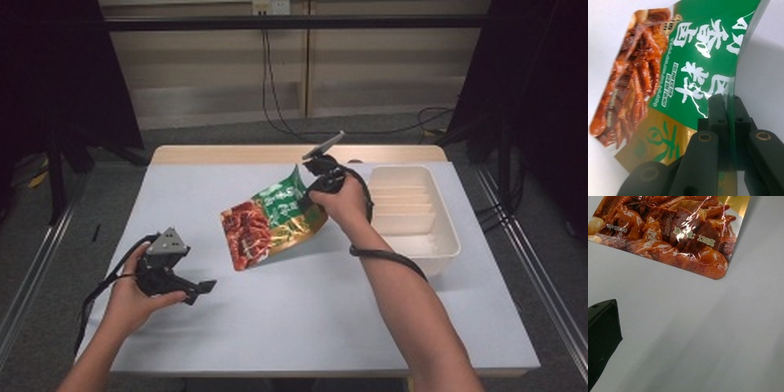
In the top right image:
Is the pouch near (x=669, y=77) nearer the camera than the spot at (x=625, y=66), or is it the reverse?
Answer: the pouch near (x=669, y=77)
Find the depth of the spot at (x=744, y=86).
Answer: around 14.9 cm
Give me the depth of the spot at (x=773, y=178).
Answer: around 4.9 cm
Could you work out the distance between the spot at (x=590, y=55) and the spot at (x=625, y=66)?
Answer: around 7.5 cm
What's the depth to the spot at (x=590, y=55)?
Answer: around 23.4 cm
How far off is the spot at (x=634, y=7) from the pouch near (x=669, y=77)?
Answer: around 11.0 cm
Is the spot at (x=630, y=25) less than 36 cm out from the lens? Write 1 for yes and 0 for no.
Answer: 1
